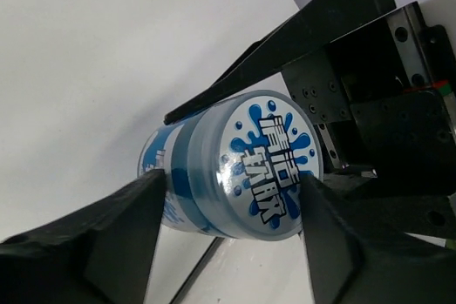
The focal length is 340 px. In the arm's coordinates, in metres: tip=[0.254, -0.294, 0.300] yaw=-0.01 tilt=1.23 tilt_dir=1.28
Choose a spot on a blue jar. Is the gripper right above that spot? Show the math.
Blue jar: pixel (235, 159)
Spot straight below the gripper: (230, 179)
Offset right in the picture ≈ -0.008 m
Offset up in the picture ≈ 0.006 m
Picture right, in the arm's axes = (cos(yaw), sin(yaw)) = (cos(-0.01), sin(-0.01)) = (1.000, -0.010)
Picture up, in the arm's axes = (-sin(yaw), cos(yaw)) = (0.010, 1.000)
Move = offset right × picture right + offset up × picture up = -0.008 × (1.000, -0.010) + 0.006 × (0.010, 1.000) = (-0.008, 0.006) m
Goal = tip + move = (0.254, -0.294) + (-0.008, 0.006) = (0.246, -0.288) m
Length of the move = √((-0.008)² + 0.006²) = 0.010 m
Lined up (within 0.02 m)? 0.010 < 0.02, so yes
